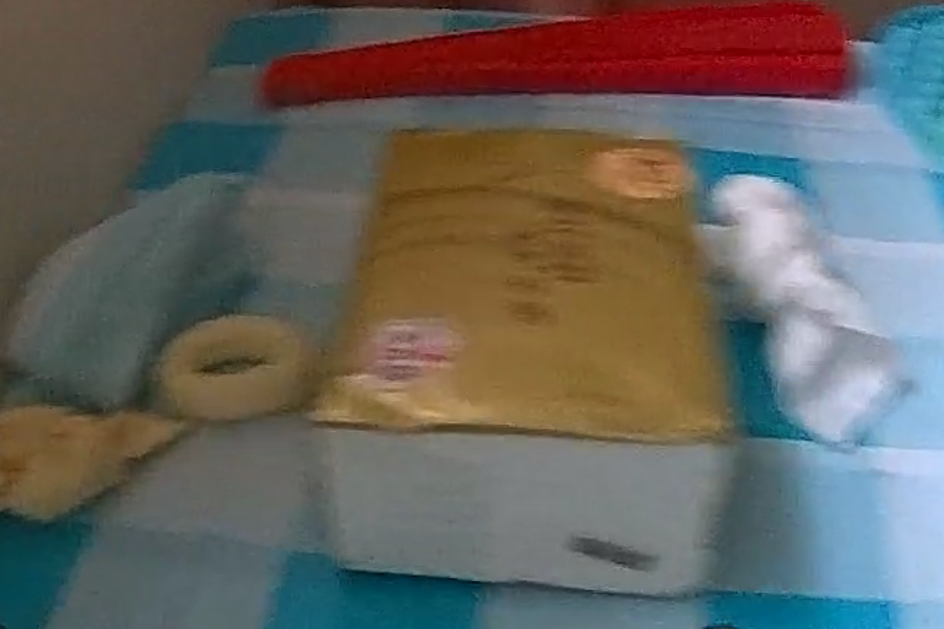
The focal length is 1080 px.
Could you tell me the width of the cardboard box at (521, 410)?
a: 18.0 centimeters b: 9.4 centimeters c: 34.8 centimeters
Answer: b
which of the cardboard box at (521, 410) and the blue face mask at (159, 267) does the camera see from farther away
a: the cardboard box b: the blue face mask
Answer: b
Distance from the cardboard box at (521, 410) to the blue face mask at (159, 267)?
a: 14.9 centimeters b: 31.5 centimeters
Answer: a
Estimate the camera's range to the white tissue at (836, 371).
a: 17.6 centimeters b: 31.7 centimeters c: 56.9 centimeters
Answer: b
